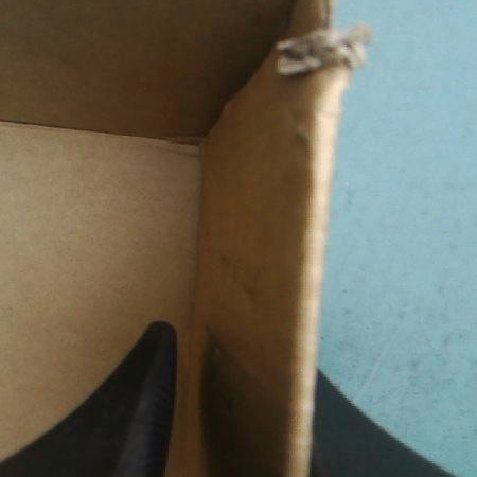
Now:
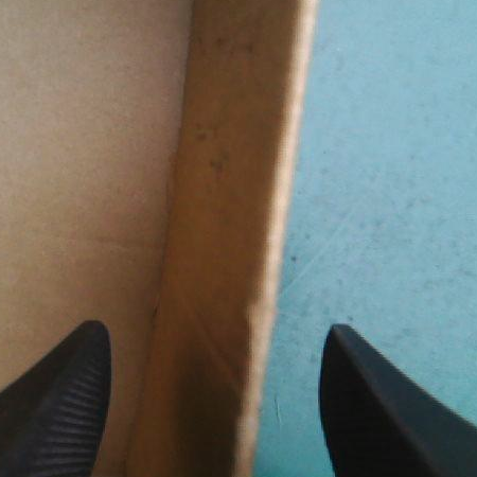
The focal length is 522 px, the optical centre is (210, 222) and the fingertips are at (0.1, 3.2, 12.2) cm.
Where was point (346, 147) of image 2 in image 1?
[367, 284]
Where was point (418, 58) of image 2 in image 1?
[433, 184]
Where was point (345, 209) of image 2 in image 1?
[375, 352]
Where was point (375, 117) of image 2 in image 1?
[396, 249]
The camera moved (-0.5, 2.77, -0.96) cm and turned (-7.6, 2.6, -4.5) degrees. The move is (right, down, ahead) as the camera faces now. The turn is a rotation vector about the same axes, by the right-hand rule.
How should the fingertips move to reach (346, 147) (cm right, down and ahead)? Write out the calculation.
Match in image 1: (367, 284)
Lens distortion: small
Corrected for the turn = (367, 284) rotated by (7.6, -2.6, 4.5) degrees = (338, 225)
Disparity in y = 225 − 147 = 78 px
Pixels from centre = 225 − 222 = 3 px
Depth = (focal length × move down − pixels from centre × move ahead) / disparity = (522 × 2.77 − 3 × (-0.96)) / 78 = (1445.94 − (-2.88)) / 78 = 1448.82 / 78 = 18.6 cm
Right of the camera = (x − centre x) × depth / focal length = (346 − 210) × 18.6 / 522 = 4.8 cm
Down from the camera = (y − centre y) × depth / focal length = (147 − 222) × 18.6 / 522 = -2.7 cm
Offset = (right, down, depth) − fingertips = (4.8, -2.7, 18.6) − (0.1, 3.2, 12.2) = (4.7, -5.9, 6.4) cm
Between the fingers? no
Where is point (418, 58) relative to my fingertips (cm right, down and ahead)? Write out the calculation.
Match in image 1: (433, 184)
Lens distortion: small
Corrected for the turn = (433, 184) rotated by (7.6, -2.6, 4.5) degrees = (414, 132)
Disparity in y = 132 − 58 = 74 px
Pixels from centre = 132 − 222 = -90 px
Depth = (focal length × move down − pixels from centre × move ahead) / disparity = (522 × 2.77 − (-90) × (-0.96)) / 74 = (1445.94 − 86.4) / 74 = 1359.54 / 74 = 18.4 cm
Right of the camera ≈ 7.2 cm
Down from the camera ≈ -5.7 cm
Offset = (right, down, depth) − fingertips = (7.2, -5.7, 18.4) − (0.1, 3.2, 12.2) = (7.1, -8.9, 6.2) cm
Between the fingers? no
